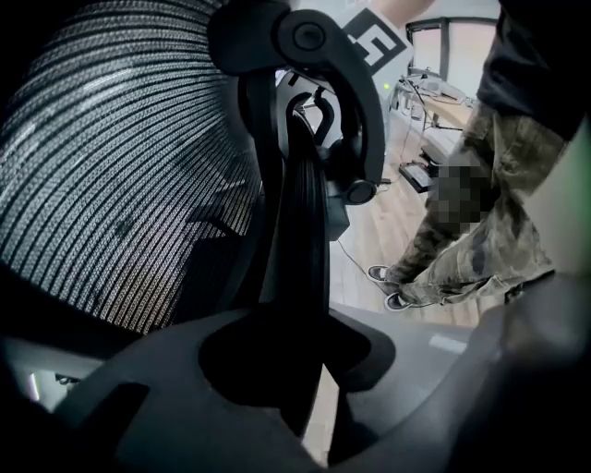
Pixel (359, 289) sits 81 cm from the camera.
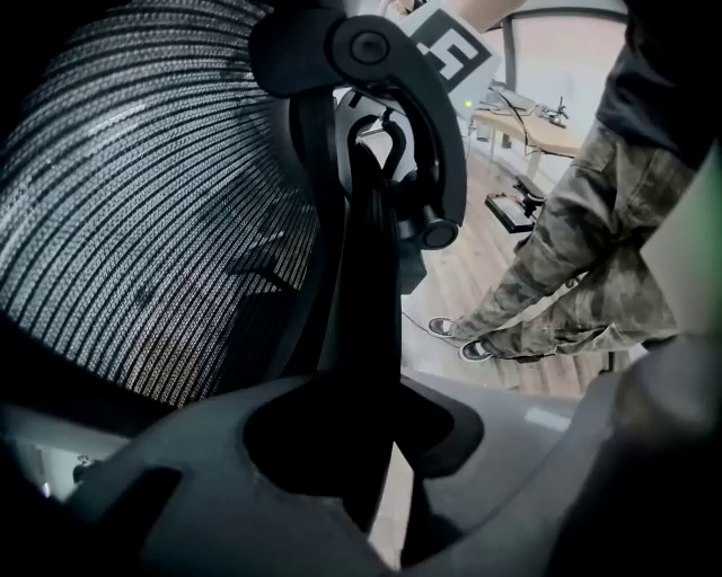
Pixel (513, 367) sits 66 cm from the camera.
